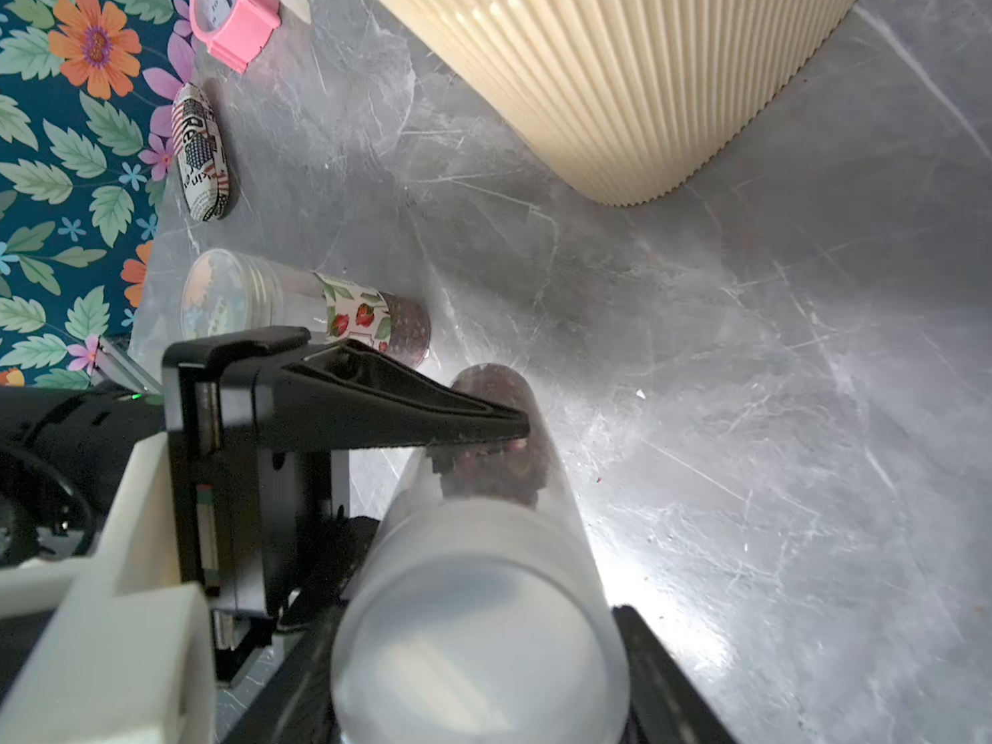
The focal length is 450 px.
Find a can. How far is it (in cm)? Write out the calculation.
Position in the image: (200, 155)
Opposite edges: (183, 87), (214, 220)
Apparent size = √((214 - 183)² + (220 - 87)²) = 137 px
True size ≈ 15.7 cm
Depth = focal length × true size / apparent size = 450 × 15.7 / 137 = 51.6 cm
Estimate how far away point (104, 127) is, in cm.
58.8
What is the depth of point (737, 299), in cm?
26.7
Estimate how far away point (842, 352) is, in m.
0.241
